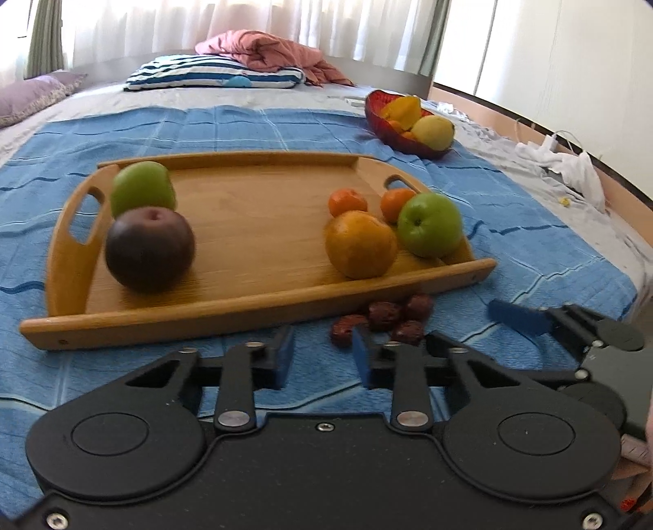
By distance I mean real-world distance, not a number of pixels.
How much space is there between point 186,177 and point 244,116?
323 mm

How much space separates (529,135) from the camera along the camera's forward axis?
3.425 ft

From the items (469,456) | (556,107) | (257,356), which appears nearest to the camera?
(469,456)

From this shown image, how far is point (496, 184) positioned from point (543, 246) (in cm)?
20.6

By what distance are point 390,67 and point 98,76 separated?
172.4 cm

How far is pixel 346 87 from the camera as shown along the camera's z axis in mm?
1345

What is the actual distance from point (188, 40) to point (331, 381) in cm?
170.3

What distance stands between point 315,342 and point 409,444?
136 mm

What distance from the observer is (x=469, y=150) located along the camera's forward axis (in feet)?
2.330

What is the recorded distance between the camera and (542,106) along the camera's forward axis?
93.5 cm

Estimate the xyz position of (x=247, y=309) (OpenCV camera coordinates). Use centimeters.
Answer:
(-4.4, 3.0, 16.9)

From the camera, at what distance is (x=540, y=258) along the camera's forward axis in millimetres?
325

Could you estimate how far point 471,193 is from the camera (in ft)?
1.516

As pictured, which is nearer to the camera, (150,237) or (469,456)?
(469,456)

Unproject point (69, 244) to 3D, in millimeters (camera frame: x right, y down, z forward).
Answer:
(-190, -9, 167)

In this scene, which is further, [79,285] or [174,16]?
[174,16]

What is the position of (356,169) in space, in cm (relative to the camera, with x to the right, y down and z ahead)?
(4.4, -12.0, 40.7)

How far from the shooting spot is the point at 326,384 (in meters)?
0.161

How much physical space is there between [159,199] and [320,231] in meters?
0.143

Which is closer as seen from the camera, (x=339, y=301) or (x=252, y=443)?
(x=252, y=443)

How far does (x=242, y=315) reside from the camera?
17.0 centimetres

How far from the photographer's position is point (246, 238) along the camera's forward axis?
0.248 metres

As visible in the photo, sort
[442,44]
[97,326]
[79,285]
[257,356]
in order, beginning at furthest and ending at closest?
[442,44] → [79,285] → [97,326] → [257,356]
